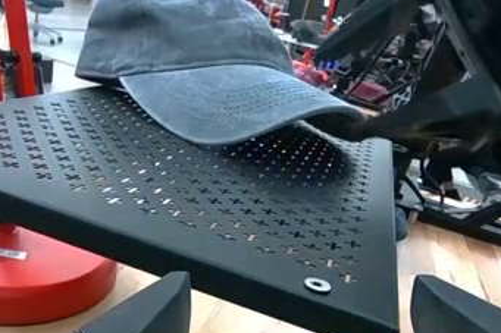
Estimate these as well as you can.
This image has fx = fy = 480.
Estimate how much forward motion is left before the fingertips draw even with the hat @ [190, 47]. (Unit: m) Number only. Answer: 0.247
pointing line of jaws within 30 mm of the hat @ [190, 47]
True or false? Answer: false
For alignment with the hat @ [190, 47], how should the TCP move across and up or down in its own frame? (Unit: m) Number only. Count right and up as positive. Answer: -0.059, 0.057
